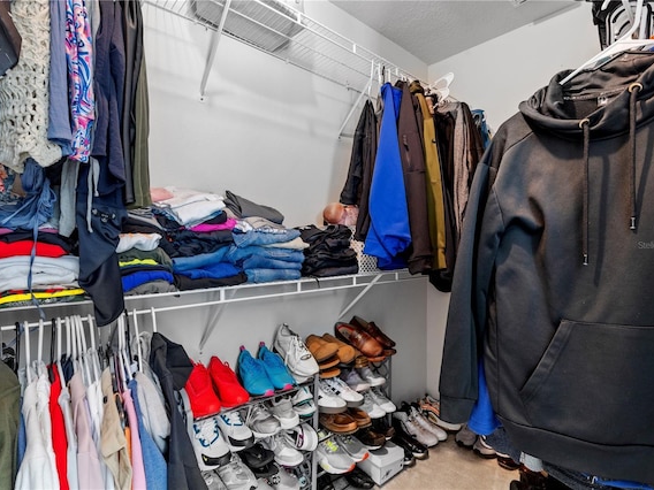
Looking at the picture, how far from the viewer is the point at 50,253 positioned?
0.77 meters

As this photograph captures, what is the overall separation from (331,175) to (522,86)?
4.37 ft

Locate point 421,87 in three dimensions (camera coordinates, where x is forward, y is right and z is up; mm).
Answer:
(1519, 444, 741)

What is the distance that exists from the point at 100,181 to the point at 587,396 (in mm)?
1196

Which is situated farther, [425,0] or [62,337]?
[425,0]

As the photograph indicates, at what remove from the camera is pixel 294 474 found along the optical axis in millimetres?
1437

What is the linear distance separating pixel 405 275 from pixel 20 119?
1.81 m

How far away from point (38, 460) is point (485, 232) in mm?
1119

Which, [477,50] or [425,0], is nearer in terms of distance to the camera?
[425,0]

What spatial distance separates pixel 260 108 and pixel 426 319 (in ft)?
6.05

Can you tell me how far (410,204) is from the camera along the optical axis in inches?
53.9

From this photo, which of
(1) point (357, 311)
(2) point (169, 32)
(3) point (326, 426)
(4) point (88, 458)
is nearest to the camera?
(4) point (88, 458)

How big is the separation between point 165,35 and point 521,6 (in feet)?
6.33

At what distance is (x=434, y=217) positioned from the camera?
4.69 ft

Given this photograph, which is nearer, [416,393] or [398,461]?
[398,461]

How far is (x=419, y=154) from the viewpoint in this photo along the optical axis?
1413mm

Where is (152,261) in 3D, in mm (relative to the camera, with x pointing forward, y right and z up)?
(933, -529, -51)

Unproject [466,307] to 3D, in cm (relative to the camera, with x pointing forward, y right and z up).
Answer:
(82, 35, -16)

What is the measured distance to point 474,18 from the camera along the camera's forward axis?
194 centimetres

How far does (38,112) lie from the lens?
23.4 inches

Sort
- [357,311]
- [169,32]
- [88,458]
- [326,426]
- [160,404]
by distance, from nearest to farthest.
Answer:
[88,458], [160,404], [169,32], [326,426], [357,311]

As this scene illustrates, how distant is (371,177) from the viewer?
58.2 inches

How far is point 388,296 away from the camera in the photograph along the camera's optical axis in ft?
6.94
